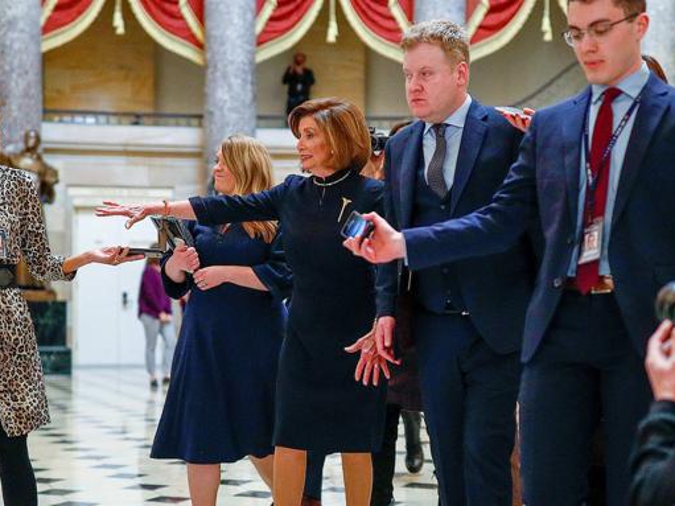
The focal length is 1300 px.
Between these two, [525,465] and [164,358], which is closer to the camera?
[525,465]

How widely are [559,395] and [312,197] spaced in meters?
1.80

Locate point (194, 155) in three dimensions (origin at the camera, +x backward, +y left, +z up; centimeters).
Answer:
(-2098, 231, 158)

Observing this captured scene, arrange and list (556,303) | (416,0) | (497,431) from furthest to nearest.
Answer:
1. (416,0)
2. (497,431)
3. (556,303)

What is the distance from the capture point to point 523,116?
394cm

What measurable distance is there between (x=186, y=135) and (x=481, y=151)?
17.3 meters

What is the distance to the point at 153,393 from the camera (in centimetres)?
1506

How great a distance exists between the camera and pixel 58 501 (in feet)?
21.1

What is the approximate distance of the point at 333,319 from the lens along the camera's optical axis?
14.9 feet

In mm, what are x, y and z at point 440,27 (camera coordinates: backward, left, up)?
(-3884, -308, 676)

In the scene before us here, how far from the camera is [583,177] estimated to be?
3.07m

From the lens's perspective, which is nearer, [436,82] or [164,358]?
[436,82]

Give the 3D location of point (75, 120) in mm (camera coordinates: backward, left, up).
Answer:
(-21751, 4396, 2220)

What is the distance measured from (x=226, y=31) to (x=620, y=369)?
1657cm

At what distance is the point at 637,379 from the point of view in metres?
2.94

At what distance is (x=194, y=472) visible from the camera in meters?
5.12

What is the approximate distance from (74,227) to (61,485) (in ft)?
48.1

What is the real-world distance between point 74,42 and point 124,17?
997 millimetres

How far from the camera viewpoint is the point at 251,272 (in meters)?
5.13

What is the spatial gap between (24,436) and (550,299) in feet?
7.16

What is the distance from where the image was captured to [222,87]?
19.5 meters

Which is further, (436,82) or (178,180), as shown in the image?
(178,180)

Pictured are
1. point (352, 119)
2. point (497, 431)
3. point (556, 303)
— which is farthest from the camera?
point (352, 119)
